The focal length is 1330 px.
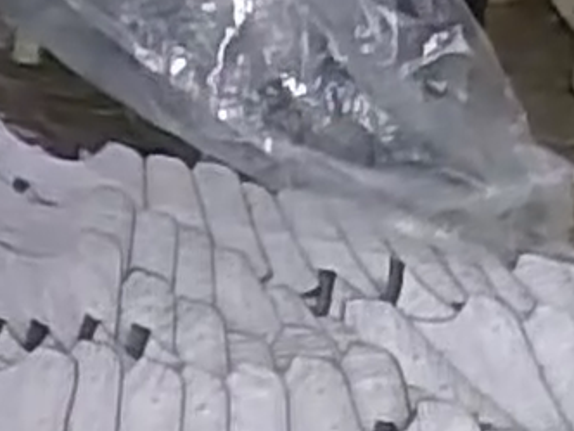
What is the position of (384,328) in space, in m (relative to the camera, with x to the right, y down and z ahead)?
(0.045, 0.052, 0.620)

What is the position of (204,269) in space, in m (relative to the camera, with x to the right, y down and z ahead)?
(-0.038, 0.025, 0.622)

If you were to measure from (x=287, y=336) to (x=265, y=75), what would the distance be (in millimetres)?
132

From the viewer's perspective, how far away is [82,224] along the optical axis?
643 millimetres

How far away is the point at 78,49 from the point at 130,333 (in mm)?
169

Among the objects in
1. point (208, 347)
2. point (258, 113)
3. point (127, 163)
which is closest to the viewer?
point (208, 347)

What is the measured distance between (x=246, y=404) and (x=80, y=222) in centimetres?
15.0

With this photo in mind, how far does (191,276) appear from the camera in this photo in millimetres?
610

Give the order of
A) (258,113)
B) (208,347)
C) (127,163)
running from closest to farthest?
1. (208,347)
2. (258,113)
3. (127,163)

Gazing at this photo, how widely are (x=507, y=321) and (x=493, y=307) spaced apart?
0.035 ft

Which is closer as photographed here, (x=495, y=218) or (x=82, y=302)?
(x=82, y=302)

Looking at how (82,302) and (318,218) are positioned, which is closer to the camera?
(82,302)

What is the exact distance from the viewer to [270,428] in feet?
1.752

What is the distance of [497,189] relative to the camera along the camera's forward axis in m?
0.669

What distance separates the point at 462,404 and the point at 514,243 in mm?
142

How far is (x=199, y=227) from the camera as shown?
25.69 inches

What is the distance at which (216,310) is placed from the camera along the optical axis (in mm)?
592

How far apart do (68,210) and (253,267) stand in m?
0.097

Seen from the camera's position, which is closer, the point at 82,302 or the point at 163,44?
the point at 82,302

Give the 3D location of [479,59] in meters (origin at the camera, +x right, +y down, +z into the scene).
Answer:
(0.107, -0.086, 0.739)

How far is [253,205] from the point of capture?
0.689 metres

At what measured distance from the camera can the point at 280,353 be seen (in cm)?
57.7

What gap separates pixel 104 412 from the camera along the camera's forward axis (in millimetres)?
535
